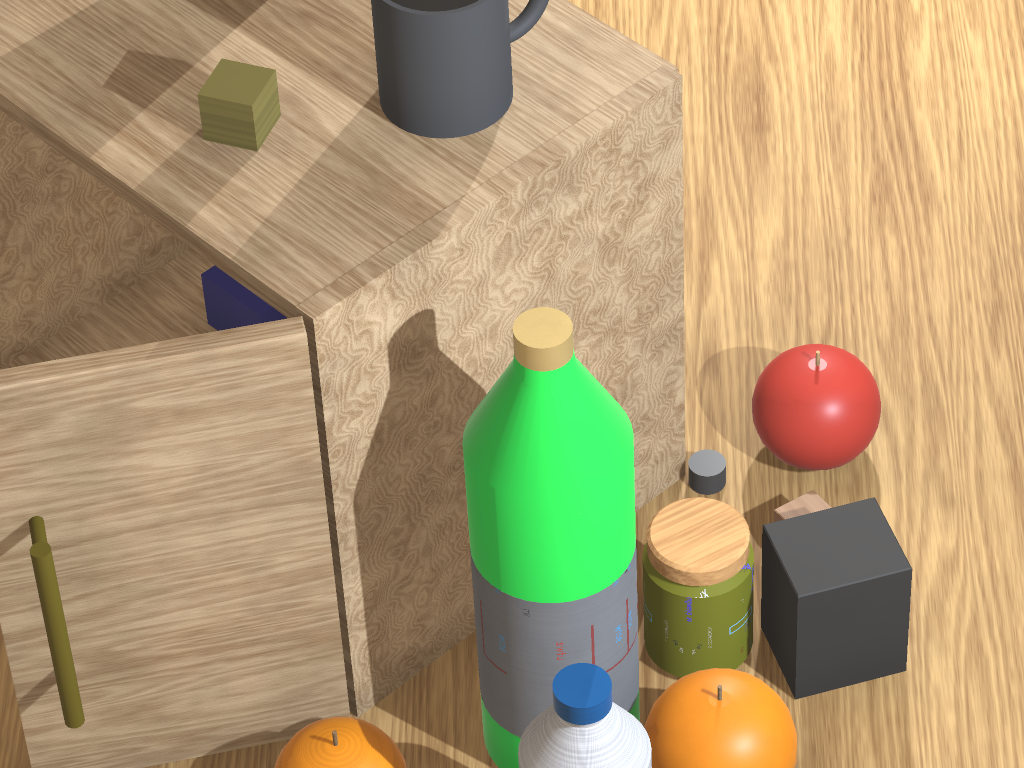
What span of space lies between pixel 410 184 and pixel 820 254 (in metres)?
0.478

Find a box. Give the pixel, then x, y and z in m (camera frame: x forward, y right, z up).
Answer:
(835, 597), at (1.879, 0.178, -0.117)

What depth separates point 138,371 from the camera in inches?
67.11

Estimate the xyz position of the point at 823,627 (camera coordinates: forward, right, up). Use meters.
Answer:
(1.893, 0.172, -0.135)

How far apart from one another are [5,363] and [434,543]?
1.218 ft

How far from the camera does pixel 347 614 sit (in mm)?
1874

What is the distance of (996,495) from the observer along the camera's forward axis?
203.7 centimetres

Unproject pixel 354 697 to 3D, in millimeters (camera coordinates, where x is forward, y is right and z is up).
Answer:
(1923, -88, -176)

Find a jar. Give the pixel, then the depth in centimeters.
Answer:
(698, 587), 188.8 centimeters

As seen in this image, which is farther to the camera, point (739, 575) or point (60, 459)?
point (739, 575)

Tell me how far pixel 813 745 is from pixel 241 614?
32.9cm

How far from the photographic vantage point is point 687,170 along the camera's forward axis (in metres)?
2.259

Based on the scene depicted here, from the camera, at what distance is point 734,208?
223.0 cm

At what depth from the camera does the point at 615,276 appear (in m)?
1.896

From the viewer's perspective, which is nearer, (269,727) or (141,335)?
(269,727)

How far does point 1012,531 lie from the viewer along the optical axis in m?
2.016

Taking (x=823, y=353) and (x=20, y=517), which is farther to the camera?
(x=823, y=353)

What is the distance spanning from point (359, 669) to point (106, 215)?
1.253 feet

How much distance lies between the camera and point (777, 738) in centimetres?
182.9
